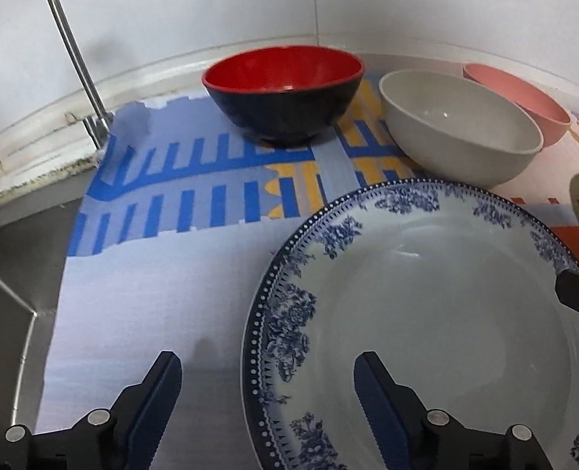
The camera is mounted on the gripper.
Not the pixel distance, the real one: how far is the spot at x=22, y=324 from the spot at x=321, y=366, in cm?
22 centimetres
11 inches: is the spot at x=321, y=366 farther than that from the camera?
no
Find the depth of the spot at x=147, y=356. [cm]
14 centimetres
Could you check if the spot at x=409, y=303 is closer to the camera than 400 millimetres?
yes
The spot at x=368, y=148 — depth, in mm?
238 millimetres
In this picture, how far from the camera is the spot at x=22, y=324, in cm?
17 centimetres
